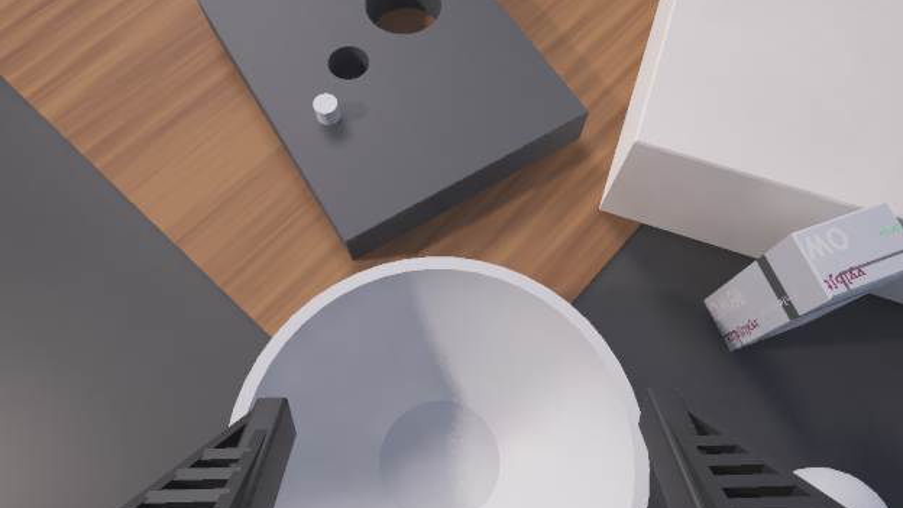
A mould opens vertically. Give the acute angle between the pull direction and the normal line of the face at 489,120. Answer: About 0°
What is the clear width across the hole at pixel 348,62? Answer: About 19mm
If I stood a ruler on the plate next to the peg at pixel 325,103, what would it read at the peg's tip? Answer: About 8mm
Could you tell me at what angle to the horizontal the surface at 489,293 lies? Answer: About 66°
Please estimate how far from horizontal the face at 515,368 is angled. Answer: About 45°
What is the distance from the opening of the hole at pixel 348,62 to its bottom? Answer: About 16mm
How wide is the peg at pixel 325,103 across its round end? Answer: About 10mm
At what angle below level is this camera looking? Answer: About 66°
